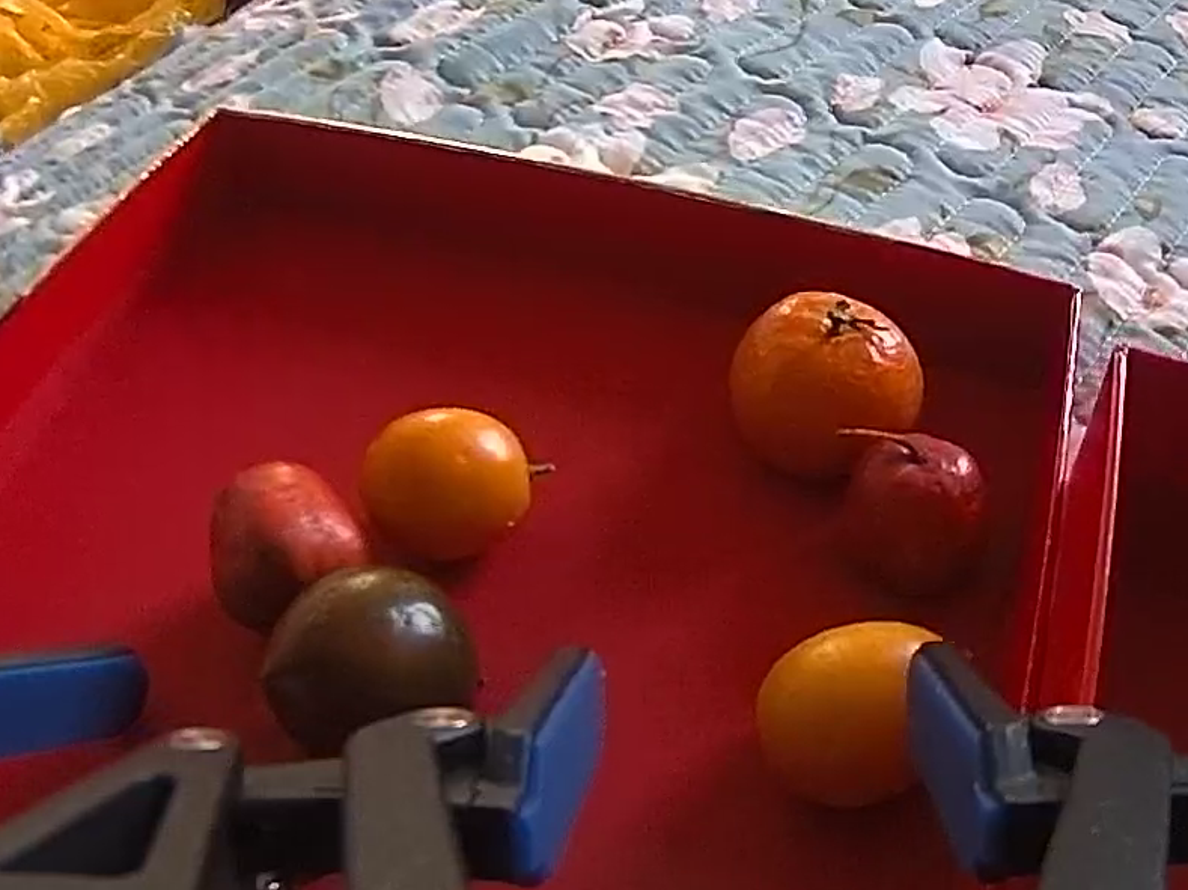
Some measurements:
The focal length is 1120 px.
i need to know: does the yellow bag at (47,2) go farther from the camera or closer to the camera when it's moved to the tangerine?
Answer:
Closer
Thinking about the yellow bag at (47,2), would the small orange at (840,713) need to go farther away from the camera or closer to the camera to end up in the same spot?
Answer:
Farther
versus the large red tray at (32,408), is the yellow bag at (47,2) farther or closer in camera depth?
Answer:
Farther
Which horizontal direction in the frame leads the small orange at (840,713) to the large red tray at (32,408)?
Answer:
Left
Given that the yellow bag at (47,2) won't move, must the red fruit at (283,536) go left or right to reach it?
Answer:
Left
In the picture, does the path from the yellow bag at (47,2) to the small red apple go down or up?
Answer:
Down
